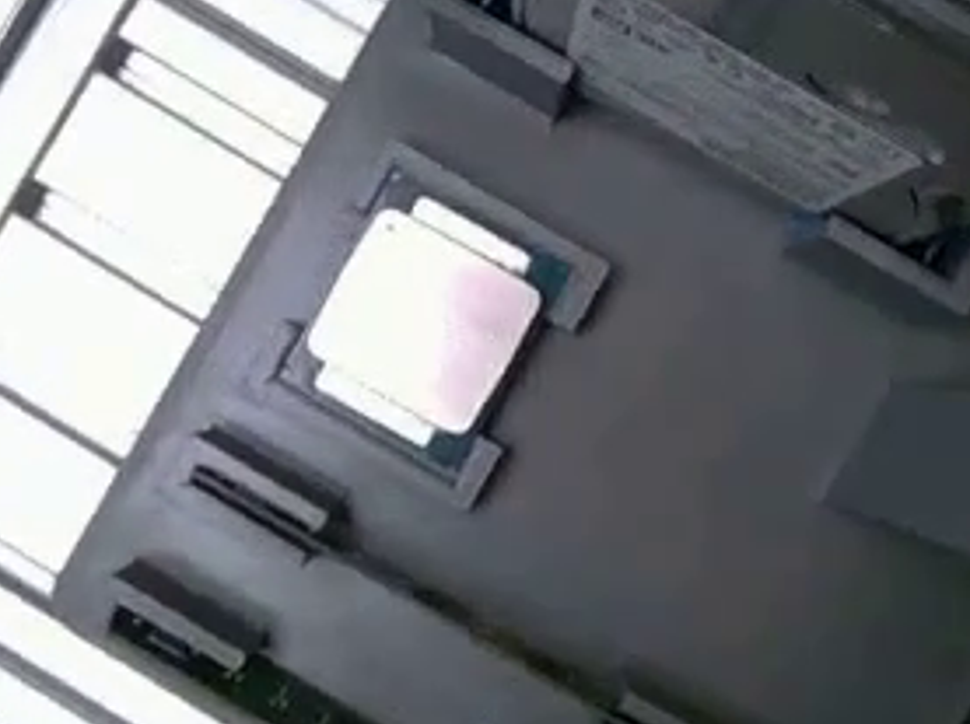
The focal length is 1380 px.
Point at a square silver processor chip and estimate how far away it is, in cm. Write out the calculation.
Position in the image: (425, 323)
Edge pixels: (373, 410), (478, 231)
Size in pixels = √((478 − 373)² + (410 − 231)²) = 208 px
Physical size ≈ 4.5 cm
Distance from the camera = focal length × physical size / size in pixels = 1380 × 4.5 / 208 = 29.9 cm
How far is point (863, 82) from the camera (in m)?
0.198
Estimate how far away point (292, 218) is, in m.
0.319
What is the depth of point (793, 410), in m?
0.312
